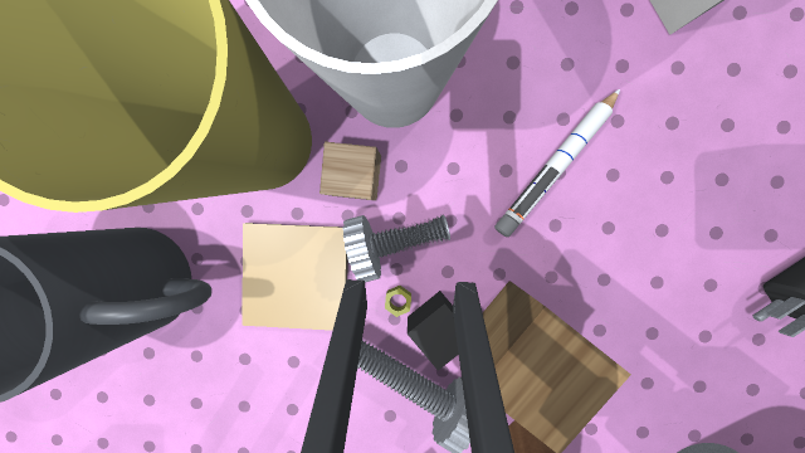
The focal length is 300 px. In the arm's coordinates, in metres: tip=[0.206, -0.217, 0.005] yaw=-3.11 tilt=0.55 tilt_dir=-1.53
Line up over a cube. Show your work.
Cube: at (434, 330)
Going straight down, the gripper lands at: (410, 251)
Error right in the image ≈ 0.015 m
Error up in the image ≈ -0.040 m
Image right, in the arm's axes = (cos(yaw), sin(yaw)) = (cos(-3.11), sin(-3.11)) = (-1.000, -0.032)
Image up, in the arm's axes = (-sin(yaw), cos(yaw)) = (0.032, -1.000)
Move = error right * image right + error up * image up = 0.015 * (-1.000, -0.032) + (-0.040) * (0.032, -1.000) = (-0.016, 0.040) m
New position = tip + move = (0.206, -0.217) + (-0.016, 0.040) = (0.190, -0.177) m
Distance to move = sqrt((-0.016)^2 + 0.040^2) = 0.043 m
Already lined up (within 0.02 m)? 0.043 >= 0.02, so no
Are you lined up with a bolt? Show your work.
Bolt: at (385, 243)
Going straight down, the gripper lands at: (410, 251)
Error right in the image ≈ -0.015 m
Error up in the image ≈ 0.007 m
Image right, in the arm's axes = (cos(yaw), sin(yaw)) = (cos(-3.11), sin(-3.11)) = (-1.000, -0.032)
Image up, in the arm's axes = (-sin(yaw), cos(yaw)) = (0.032, -1.000)
Move = error right * image right + error up * image up = -0.015 * (-1.000, -0.032) + 0.007 * (0.032, -1.000) = (0.015, -0.007) m
New position = tip + move = (0.206, -0.217) + (0.015, -0.007) = (0.221, -0.224) m
Distance to move = sqrt(0.015^2 + (-0.007)^2) = 0.017 m
Lined up (within 0.02 m)? 0.017 < 0.02, so yes
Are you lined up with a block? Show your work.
Block: at (350, 171)
Going straight down, the gripper lands at: (410, 251)
Error right in the image ≈ -0.034 m
Error up in the image ≈ 0.047 m
Image right, in the arm's axes = (cos(yaw), sin(yaw)) = (cos(-3.11), sin(-3.11)) = (-1.000, -0.032)
Image up, in the arm's axes = (-sin(yaw), cos(yaw)) = (0.032, -1.000)
Move = error right * image right + error up * image up = -0.034 * (-1.000, -0.032) + 0.047 * (0.032, -1.000) = (0.036, -0.046) m
New position = tip + move = (0.206, -0.217) + (0.036, -0.046) = (0.242, -0.263) m
Distance to move = sqrt(0.036^2 + (-0.046)^2) = 0.058 m
Lined up (within 0.02 m)? 0.058 >= 0.02, so no
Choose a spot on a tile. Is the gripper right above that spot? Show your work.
Tile: at (292, 276)
Going straight down, the gripper lands at: (410, 251)
Error right in the image ≈ -0.076 m
Error up in the image ≈ -0.017 m
Image right, in the arm's axes = (cos(yaw), sin(yaw)) = (cos(-3.11), sin(-3.11)) = (-1.000, -0.032)
Image up, in the arm's axes = (-sin(yaw), cos(yaw)) = (0.032, -1.000)
Move = error right * image right + error up * image up = -0.076 * (-1.000, -0.032) + (-0.017) * (0.032, -1.000) = (0.075, 0.019) m
New position = tip + move = (0.206, -0.217) + (0.075, 0.019) = (0.281, -0.198) m
Distance to move = sqrt(0.075^2 + 0.019^2) = 0.077 m
Lined up (within 0.02 m)? 0.077 >= 0.02, so no
